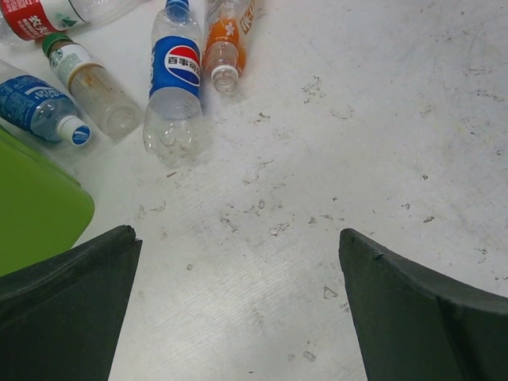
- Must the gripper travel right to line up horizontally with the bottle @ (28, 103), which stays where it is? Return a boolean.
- False
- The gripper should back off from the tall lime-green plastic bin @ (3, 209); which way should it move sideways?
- Right
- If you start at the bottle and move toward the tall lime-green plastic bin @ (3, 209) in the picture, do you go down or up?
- Down
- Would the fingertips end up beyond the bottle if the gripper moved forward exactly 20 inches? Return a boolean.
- True
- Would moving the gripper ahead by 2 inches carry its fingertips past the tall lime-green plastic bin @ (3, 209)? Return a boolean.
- False
